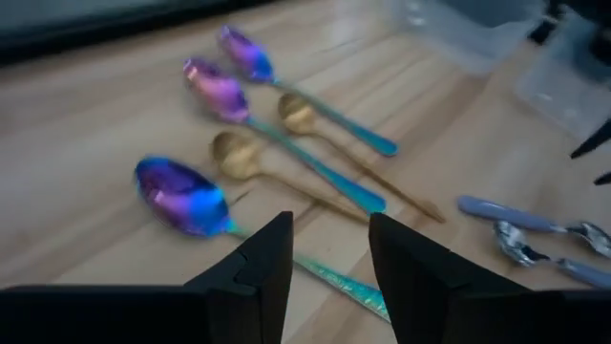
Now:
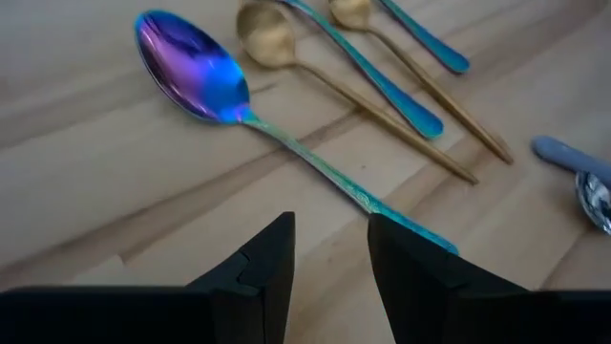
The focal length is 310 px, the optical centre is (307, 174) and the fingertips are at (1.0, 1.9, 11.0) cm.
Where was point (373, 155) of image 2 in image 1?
[335, 237]
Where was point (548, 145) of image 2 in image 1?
[469, 202]
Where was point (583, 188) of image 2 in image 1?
[499, 234]
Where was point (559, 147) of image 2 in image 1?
[478, 202]
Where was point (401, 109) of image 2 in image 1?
[350, 195]
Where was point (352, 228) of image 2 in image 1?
[328, 305]
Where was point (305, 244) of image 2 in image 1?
[293, 325]
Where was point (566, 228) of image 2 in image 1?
[495, 267]
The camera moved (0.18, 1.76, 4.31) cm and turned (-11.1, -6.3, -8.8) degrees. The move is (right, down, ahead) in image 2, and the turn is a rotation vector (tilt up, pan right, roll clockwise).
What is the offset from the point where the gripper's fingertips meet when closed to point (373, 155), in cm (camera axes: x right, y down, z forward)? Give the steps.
Same point in image 1: (335, 237)
Lens distortion: small
Without the rotation = (335, 237) rotated by (11.1, 6.3, 8.8) degrees = (363, 183)
Parallax in y = 183 - 155 = 28 px
Pixels from centre = 183 - 174 = 9 px
Depth = (focal length * move down - pixels from centre * move ahead) / parallax = (310 * 1.76 - 9 * 4.31) / 28 = (545.6 - 38.79) / 28 = 506.81 / 28 = 18.1 cm
Right of the camera = (x - centre x) * depth / focal length = (373 - 307) * 18.1 / 310 = 3.9 cm
Down from the camera = (y - centre y) * depth / focal length = (155 - 174) * 18.1 / 310 = -1.1 cm
Offset = (right, down, depth) - fingertips = (3.9, -1.1, 18.1) - (1.0, 1.9, 11.0) = (2.9, -3.0, 7.1) cm
Between the fingers? no
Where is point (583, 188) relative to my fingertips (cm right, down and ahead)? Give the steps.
Same point in image 1: (499, 234)
Lens distortion: small
Without the rotation = (499, 234) rotated by (11.1, 6.3, 8.8) degrees = (535, 208)
Parallax in x = 535 - 583 = -48 px
Pixels from centre = 535 - 307 = 228 px
Depth = (focal length * move right - pixels from centre * move ahead) / parallax = (310 * 0.18 - 228 * 4.31) / (-48) = (55.8 - 982.68) / (-48) = -926.88 / (-48) = 19.3 cm
Right of the camera: about 17.5 cm
Down from the camera: about 0.9 cm
Offset = (right, down, depth) - fingertips = (17.5, 0.9, 19.3) - (1.0, 1.9, 11.0) = (16.5, -1.0, 8.3) cm
Between the fingers? no
